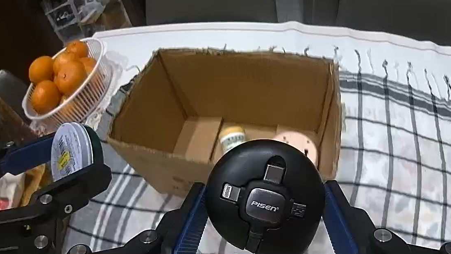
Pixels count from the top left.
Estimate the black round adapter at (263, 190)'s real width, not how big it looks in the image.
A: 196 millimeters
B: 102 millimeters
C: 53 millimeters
C: 53 millimeters
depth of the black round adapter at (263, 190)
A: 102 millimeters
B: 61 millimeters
A: 102 millimeters
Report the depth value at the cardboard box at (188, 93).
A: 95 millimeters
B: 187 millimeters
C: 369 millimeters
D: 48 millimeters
C: 369 millimeters
